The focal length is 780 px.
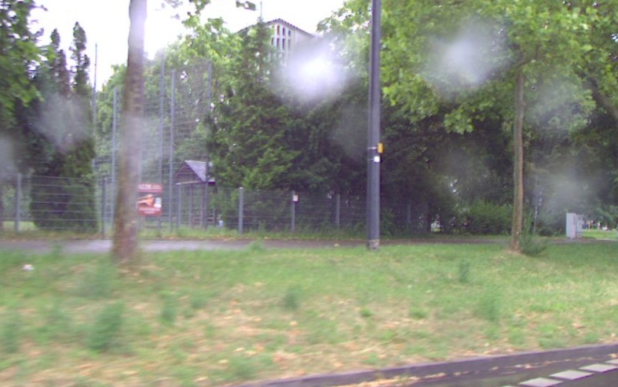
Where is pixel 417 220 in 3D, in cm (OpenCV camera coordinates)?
(479, 119, 3616)

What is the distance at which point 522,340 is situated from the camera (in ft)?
31.7

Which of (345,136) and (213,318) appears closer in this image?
(213,318)

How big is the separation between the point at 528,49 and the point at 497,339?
40.6 feet

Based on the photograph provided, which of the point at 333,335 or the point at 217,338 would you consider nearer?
the point at 217,338

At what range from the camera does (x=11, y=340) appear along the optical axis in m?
6.71

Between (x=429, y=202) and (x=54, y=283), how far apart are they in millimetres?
24317

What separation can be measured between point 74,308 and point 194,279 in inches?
126

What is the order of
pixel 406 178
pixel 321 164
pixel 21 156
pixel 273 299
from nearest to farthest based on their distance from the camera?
pixel 273 299 < pixel 21 156 < pixel 321 164 < pixel 406 178

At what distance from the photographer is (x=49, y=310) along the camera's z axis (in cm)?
794

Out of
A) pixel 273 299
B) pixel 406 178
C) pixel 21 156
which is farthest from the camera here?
pixel 406 178

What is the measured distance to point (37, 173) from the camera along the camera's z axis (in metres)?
20.0

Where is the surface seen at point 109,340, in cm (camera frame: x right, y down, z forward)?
(-188, 133, 717)

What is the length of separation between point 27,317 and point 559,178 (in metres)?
44.0

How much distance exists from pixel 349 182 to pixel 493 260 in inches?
410

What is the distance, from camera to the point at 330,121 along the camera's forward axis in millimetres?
26994

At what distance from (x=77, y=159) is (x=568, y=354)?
1409cm

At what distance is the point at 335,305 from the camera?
407 inches

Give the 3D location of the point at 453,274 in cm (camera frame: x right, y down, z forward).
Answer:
(267, 147, 1511)

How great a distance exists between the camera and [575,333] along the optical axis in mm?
10563

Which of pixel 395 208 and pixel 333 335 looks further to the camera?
pixel 395 208

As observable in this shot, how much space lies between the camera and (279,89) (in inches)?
1027

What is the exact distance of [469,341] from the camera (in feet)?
30.6
